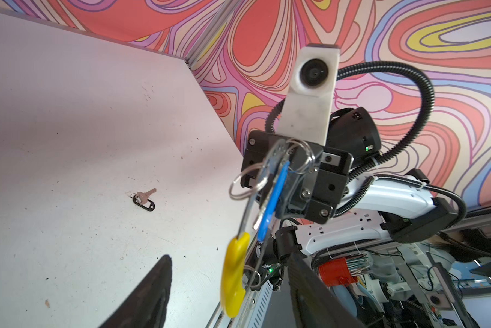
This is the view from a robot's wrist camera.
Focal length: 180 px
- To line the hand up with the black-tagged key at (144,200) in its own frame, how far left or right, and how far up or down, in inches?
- 7.1 inches left, 6.3 inches down
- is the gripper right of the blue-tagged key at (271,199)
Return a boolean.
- false
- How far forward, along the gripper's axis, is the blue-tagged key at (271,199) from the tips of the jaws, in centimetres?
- 2.3 centimetres
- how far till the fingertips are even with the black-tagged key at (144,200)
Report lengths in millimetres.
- 257 millimetres
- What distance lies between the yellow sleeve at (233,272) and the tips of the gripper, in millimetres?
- 7 millimetres
